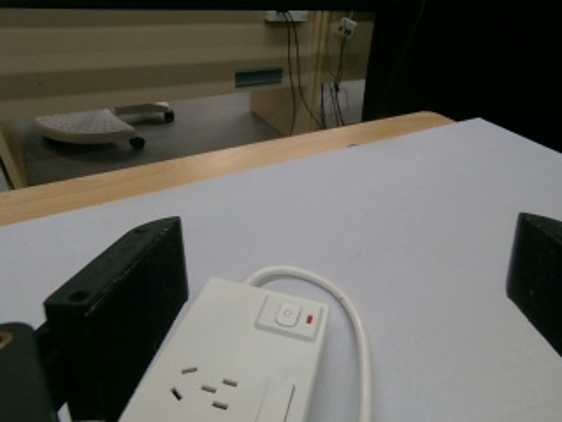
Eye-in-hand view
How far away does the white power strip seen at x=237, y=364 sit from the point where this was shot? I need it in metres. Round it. In camera coordinates, the white power strip seen at x=237, y=364 has a depth of 0.21 m.
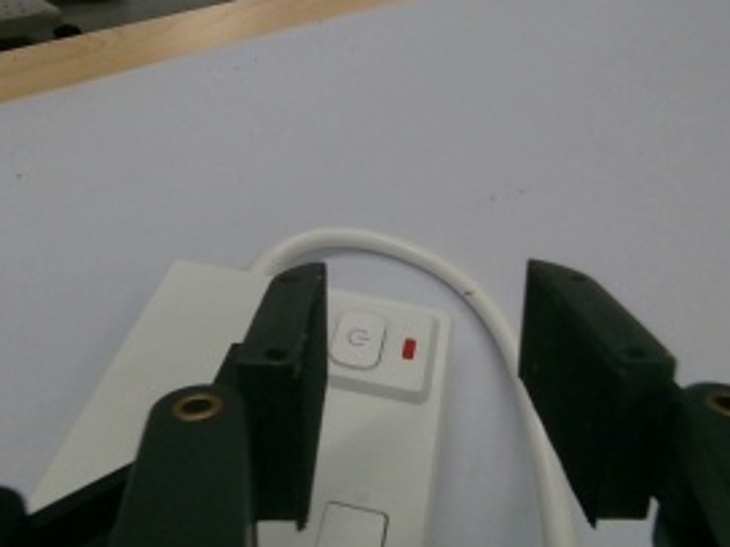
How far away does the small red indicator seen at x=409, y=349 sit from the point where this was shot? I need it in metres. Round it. In camera coordinates, the small red indicator seen at x=409, y=349 has a depth of 0.16 m.
